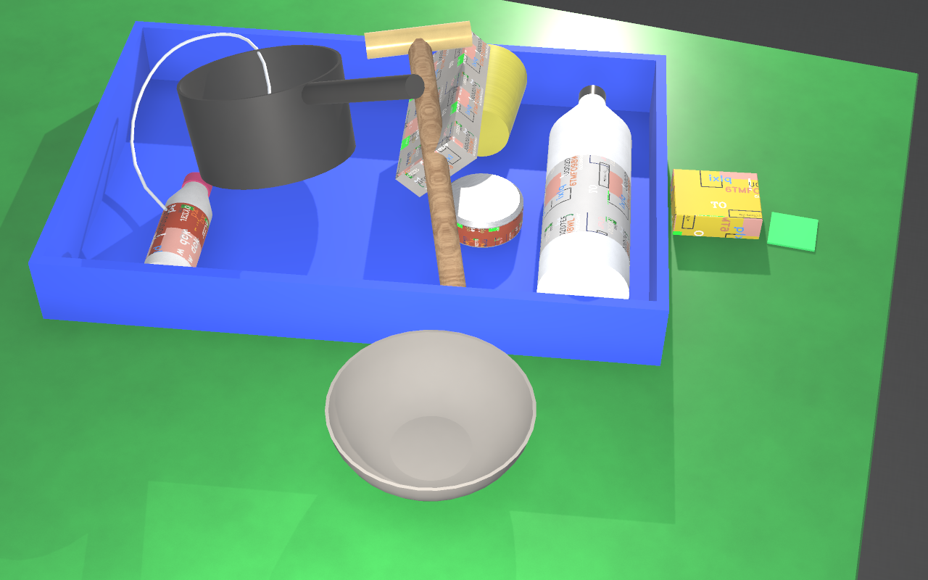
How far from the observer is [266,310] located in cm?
137.6

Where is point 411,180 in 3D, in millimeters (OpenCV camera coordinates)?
(-54, -112, 1482)

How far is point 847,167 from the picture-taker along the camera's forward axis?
1.592m

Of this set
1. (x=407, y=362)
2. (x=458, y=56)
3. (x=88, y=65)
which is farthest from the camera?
(x=88, y=65)

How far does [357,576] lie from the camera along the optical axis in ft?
3.958

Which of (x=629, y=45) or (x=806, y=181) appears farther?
(x=629, y=45)

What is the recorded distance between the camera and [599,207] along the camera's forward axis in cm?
140.5

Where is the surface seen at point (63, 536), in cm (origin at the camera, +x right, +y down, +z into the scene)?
(-34.0, 21.0, 123.1)

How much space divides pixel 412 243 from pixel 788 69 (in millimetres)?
539

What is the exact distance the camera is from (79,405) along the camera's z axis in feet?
4.380

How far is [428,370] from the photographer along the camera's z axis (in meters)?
1.336

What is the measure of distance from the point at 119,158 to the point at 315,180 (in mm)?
218

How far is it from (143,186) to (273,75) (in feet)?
0.602

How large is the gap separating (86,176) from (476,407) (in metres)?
0.481

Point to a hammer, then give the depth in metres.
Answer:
(431, 129), 1.459 metres

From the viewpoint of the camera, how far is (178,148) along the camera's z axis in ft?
5.239

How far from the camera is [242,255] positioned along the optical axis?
4.843 ft

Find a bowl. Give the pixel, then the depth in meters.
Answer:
(431, 414), 1.327 meters
